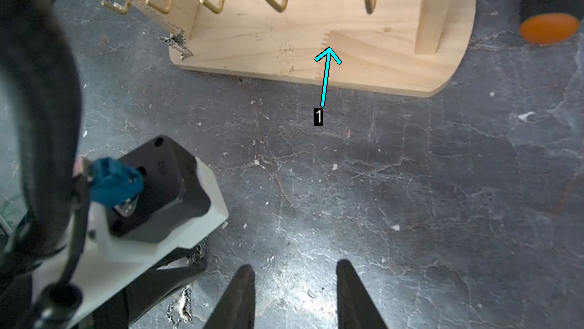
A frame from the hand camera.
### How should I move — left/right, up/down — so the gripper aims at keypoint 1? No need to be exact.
25 millimeters right / 59 millimeters up

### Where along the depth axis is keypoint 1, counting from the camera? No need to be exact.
189 millimeters

